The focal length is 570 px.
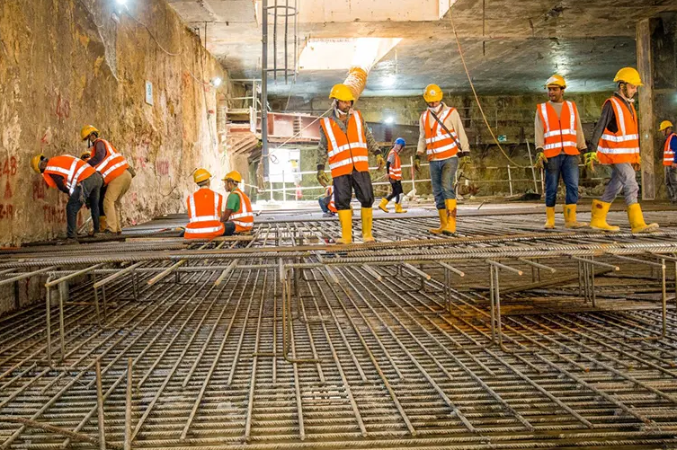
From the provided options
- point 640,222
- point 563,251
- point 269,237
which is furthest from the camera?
point 269,237

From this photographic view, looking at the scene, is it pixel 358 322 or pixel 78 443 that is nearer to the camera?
pixel 78 443

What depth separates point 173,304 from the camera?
6.03 metres

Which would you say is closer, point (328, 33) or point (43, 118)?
point (43, 118)

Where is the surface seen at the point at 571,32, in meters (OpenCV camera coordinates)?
(6.70, -5.58, 16.63)

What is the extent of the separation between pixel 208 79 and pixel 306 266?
13591 millimetres

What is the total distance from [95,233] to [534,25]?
1304cm

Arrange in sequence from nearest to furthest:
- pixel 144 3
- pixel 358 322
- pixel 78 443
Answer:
pixel 78 443 → pixel 358 322 → pixel 144 3

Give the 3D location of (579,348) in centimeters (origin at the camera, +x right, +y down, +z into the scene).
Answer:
(169, 87, 423)

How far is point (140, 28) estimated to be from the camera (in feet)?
33.5

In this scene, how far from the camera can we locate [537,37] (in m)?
17.0

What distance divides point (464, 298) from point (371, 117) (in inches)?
830

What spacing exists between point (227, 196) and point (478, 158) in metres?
21.6

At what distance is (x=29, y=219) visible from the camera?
6.34m

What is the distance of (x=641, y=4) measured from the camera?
1388 cm

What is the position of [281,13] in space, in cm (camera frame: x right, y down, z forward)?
(-139, -520, 1361)

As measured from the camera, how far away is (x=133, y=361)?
3.70 m

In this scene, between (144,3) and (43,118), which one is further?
(144,3)

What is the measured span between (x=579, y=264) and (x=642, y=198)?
35.8 ft

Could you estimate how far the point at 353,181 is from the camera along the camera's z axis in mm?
6270

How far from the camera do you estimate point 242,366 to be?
393 centimetres

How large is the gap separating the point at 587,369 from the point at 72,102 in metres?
6.86

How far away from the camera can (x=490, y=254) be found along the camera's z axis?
4252 millimetres
